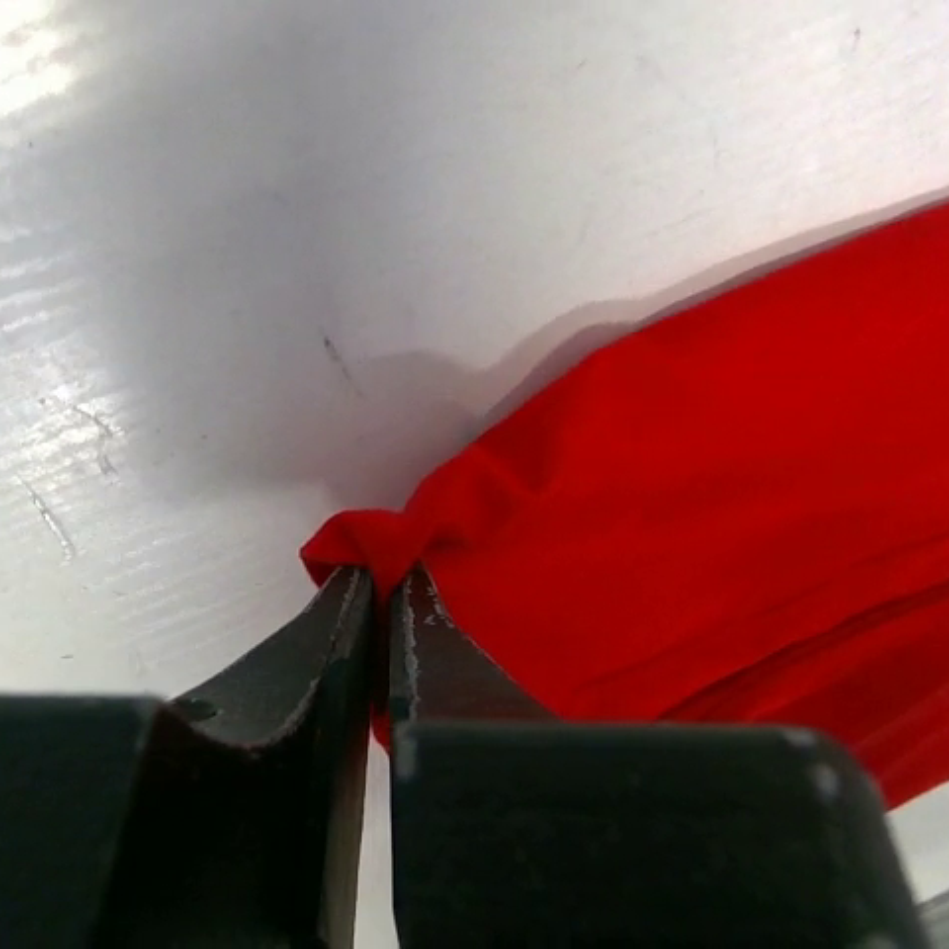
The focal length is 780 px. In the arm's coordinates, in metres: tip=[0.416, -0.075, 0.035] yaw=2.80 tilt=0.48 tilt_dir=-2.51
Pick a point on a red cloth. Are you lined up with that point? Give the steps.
Red cloth: pixel (774, 509)
Where the gripper would land: (361, 509)
Offset right in the image ≈ 0.102 m
Offset up in the image ≈ -0.010 m
Image right, in the arm's axes = (cos(yaw), sin(yaw)) = (cos(2.80), sin(2.80)) = (-0.942, 0.335)
Image up, in the arm's axes = (-sin(yaw), cos(yaw)) = (-0.335, -0.942)
Move = offset right * image right + offset up * image up = 0.102 * (-0.942, 0.335) + (-0.010) * (-0.335, -0.942) = (-0.093, 0.044) m
Goal = tip + move = (0.416, -0.075) + (-0.093, 0.044) = (0.323, -0.031) m
Distance to move = sqrt((-0.093)^2 + 0.044^2) = 0.103 m
Lined up (within 0.02 m)? 0.103 >= 0.02, so no
